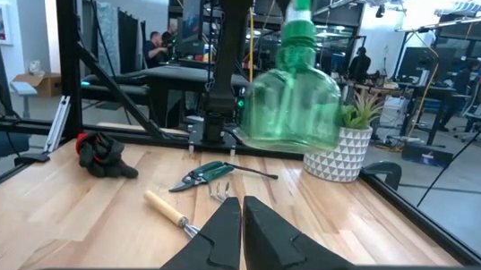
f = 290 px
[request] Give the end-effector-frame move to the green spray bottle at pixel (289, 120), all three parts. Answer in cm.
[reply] right: 5.2 cm / up: 0.2 cm / forward: 14.1 cm
